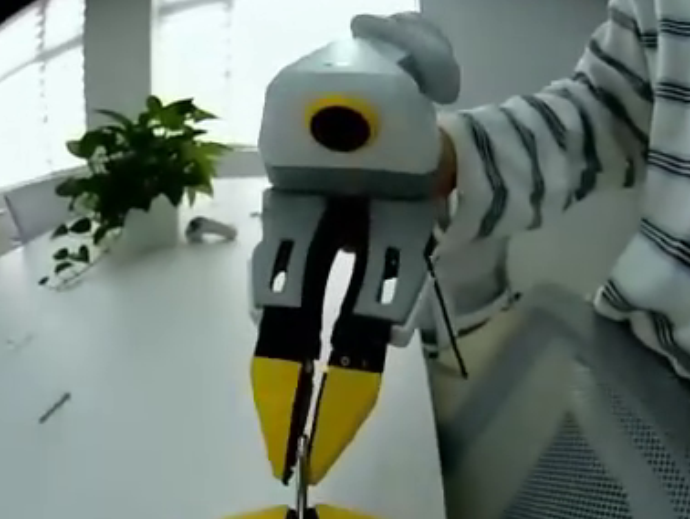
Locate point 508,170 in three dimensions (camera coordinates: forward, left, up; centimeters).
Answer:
(24.3, -11.1, 6.4)

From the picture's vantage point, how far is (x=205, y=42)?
223.6cm

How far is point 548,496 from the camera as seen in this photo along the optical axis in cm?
21.6

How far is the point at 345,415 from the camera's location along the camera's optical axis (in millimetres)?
132

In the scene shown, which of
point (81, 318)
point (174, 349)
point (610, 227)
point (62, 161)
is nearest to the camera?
point (174, 349)

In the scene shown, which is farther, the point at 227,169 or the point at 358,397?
the point at 227,169

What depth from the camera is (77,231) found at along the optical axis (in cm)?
66.2

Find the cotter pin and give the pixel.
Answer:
[302, 485]

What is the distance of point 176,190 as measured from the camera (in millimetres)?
757

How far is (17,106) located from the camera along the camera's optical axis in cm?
244.4

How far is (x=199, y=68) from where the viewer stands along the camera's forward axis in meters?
2.29

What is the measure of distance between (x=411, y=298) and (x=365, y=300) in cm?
1.9

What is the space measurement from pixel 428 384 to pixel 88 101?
3.10 m

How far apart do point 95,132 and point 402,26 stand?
2.631 feet

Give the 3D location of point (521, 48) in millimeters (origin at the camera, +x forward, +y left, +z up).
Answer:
(1976, -1111, 1356)

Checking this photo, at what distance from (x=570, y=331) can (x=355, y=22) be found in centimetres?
24.0

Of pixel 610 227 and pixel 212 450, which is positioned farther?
pixel 610 227

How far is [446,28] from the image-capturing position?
2014mm
